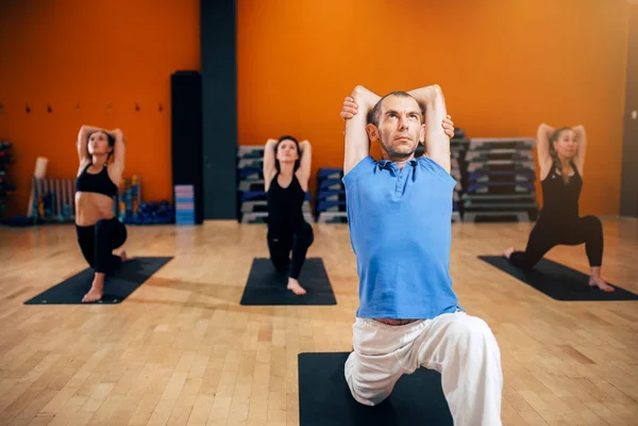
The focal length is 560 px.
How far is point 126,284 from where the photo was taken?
3.84 m

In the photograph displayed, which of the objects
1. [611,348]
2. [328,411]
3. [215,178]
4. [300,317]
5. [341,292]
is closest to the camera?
[328,411]

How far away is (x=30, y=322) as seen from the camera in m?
2.99

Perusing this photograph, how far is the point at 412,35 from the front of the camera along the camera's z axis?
748cm

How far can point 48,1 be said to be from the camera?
713cm

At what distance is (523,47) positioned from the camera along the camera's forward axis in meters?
7.56

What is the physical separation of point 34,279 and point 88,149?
3.46 ft

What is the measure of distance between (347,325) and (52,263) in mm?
2809

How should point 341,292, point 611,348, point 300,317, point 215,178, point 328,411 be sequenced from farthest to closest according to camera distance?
1. point 215,178
2. point 341,292
3. point 300,317
4. point 611,348
5. point 328,411

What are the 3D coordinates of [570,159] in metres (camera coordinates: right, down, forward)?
(1.76, -0.38, 3.91)

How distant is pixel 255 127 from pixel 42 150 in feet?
9.07

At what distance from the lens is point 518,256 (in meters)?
4.45

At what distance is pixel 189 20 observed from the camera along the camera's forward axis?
7246 mm

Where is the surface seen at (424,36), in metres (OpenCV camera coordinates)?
(1.42, -2.35, 7.49)

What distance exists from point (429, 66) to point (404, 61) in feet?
1.12

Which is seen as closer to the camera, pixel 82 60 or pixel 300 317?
pixel 300 317

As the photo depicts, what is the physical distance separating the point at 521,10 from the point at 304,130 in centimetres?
333

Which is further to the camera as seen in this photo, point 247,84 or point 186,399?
point 247,84

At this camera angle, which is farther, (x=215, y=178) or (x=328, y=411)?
(x=215, y=178)

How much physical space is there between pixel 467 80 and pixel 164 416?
6653 mm

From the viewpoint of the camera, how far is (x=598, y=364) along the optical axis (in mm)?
2424

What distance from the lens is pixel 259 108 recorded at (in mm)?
7469

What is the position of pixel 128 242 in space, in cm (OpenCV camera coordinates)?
(-193, 30, 566)
